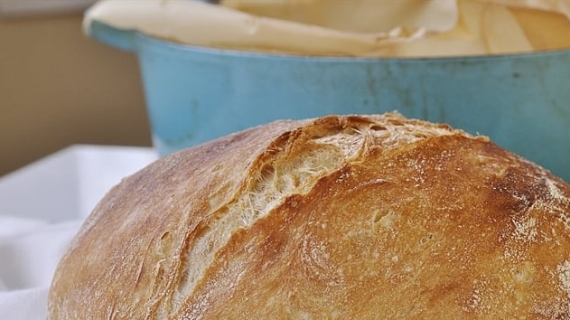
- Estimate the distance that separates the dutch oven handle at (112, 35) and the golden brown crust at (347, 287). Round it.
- Estimated: 12 in.
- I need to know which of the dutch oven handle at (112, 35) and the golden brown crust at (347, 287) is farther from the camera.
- Looks like the dutch oven handle.
